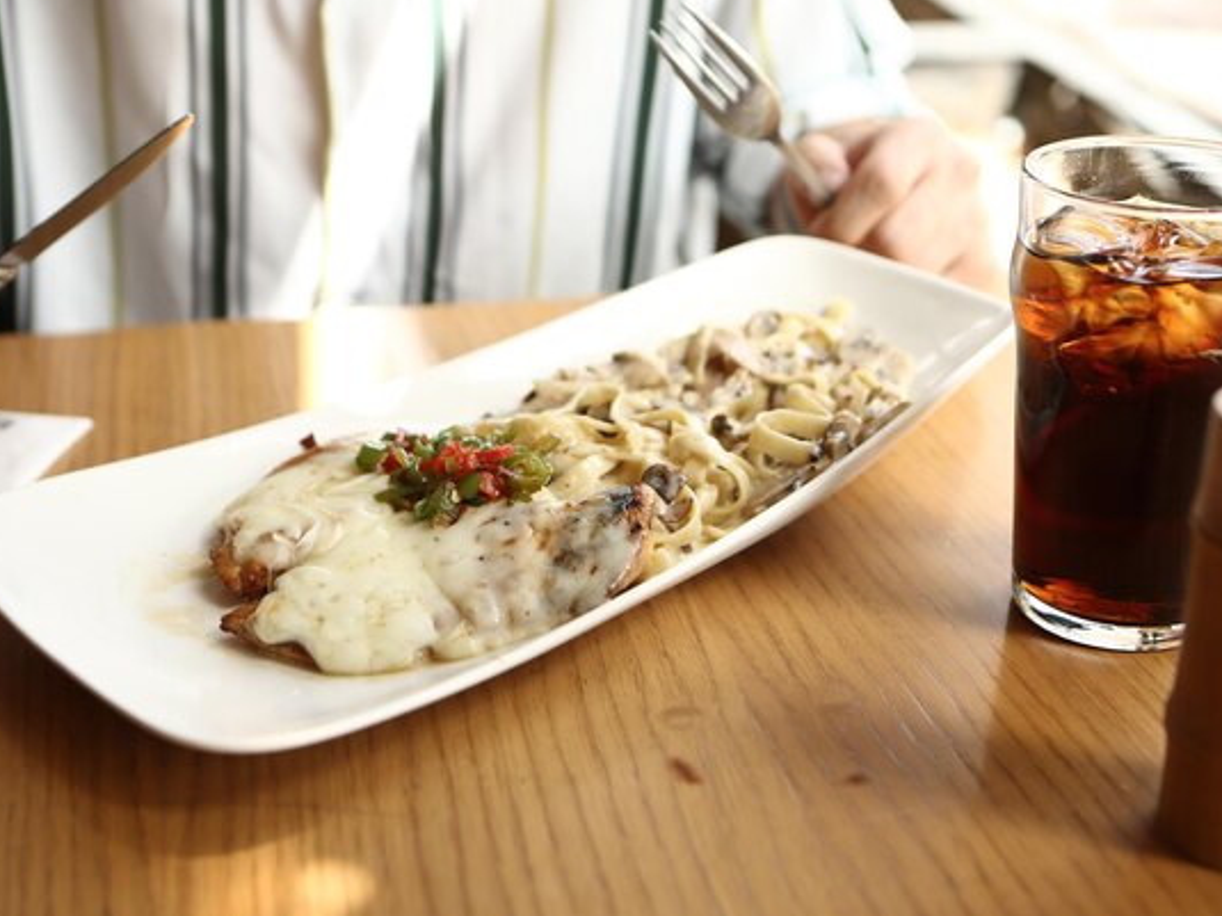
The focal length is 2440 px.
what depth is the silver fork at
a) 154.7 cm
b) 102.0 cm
b)
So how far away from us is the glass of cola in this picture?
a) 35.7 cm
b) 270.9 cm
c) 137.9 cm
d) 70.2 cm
d)
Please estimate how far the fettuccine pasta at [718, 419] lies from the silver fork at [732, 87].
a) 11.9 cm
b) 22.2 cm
b)
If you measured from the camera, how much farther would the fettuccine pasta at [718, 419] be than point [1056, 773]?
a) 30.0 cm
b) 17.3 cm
b)
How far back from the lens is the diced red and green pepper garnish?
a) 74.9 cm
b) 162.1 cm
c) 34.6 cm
a)
